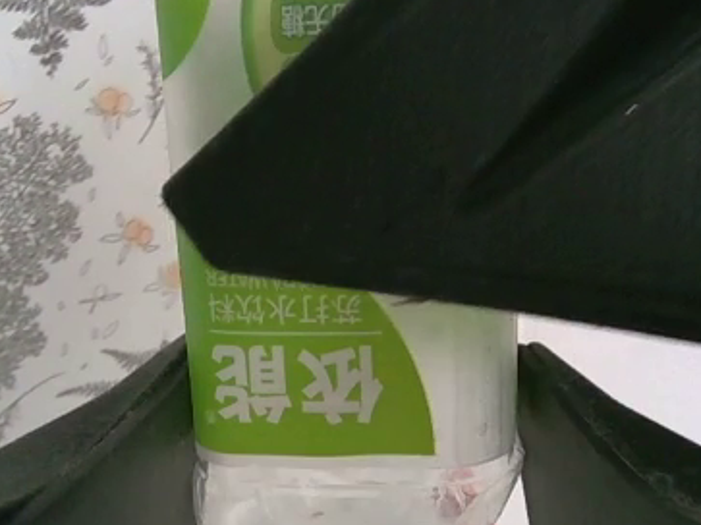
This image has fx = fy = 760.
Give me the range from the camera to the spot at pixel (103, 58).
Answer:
I'd estimate 12 in.
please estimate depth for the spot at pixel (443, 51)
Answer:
It's roughly 3 in from the lens.
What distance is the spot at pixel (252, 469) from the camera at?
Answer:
Close to 4 in.
